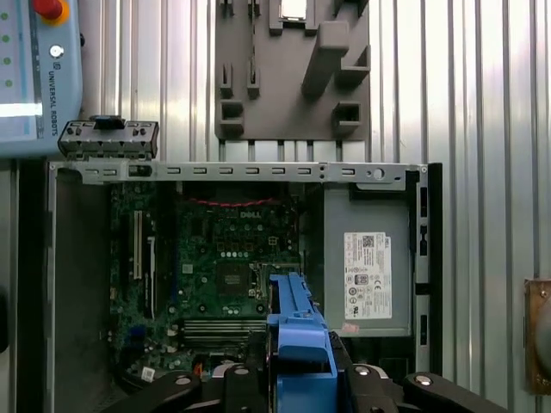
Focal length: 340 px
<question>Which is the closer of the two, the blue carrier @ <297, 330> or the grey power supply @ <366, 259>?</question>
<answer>The blue carrier.</answer>
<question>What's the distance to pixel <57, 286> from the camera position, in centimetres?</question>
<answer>Approximately 29.2 centimetres.</answer>
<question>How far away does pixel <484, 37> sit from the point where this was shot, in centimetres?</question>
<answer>Approximately 47.3 centimetres.</answer>
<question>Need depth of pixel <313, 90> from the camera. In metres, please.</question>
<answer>Approximately 0.446 metres.</answer>
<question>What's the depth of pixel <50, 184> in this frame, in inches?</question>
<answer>Approximately 11.3 inches.</answer>
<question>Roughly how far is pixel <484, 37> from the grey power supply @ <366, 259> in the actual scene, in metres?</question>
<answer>Approximately 0.395 metres.</answer>
